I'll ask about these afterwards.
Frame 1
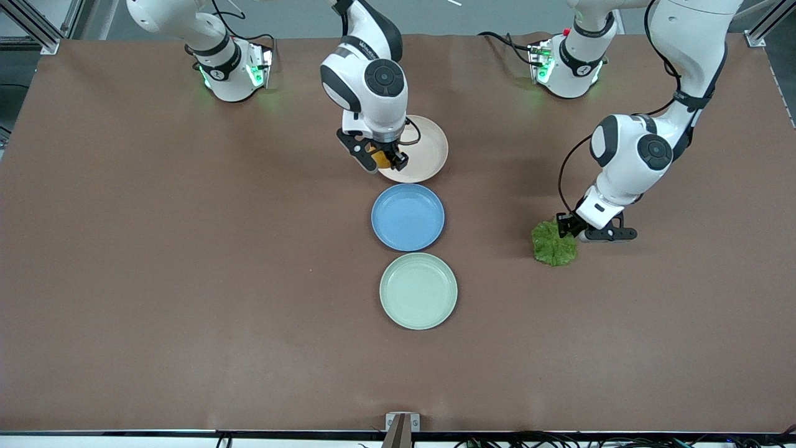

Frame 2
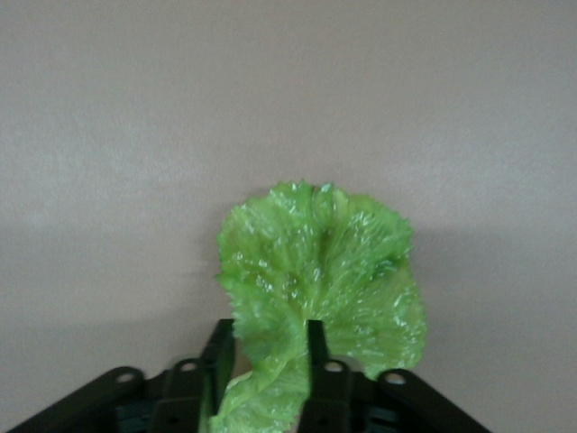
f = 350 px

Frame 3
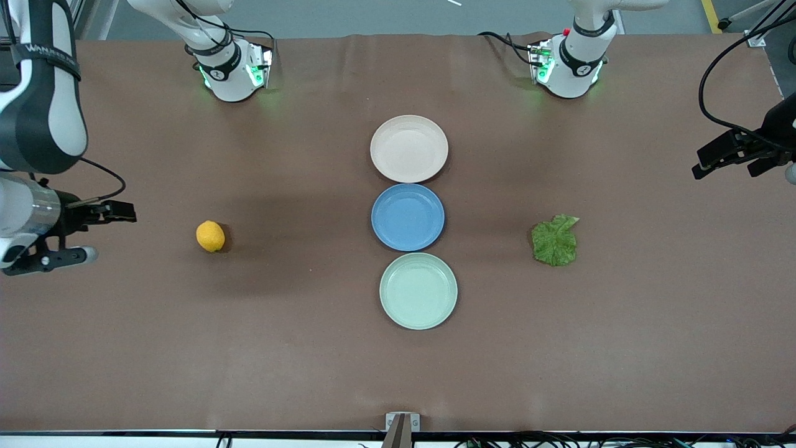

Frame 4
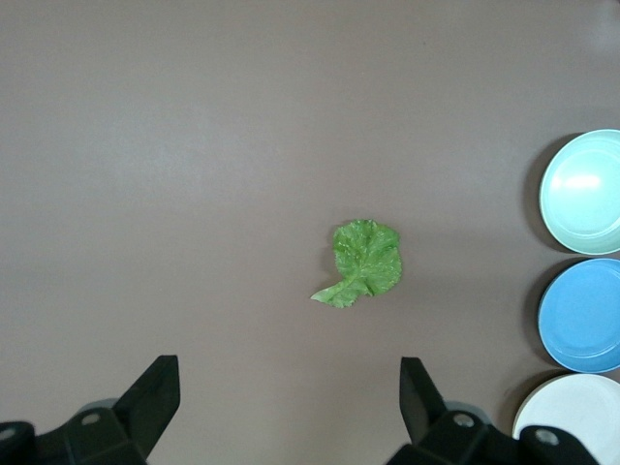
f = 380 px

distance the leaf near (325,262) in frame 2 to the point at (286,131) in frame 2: 7.6 cm.
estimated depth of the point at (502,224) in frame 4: 62.0 cm.
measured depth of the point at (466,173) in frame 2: 20.8 cm.
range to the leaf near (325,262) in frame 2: 18.3 cm.
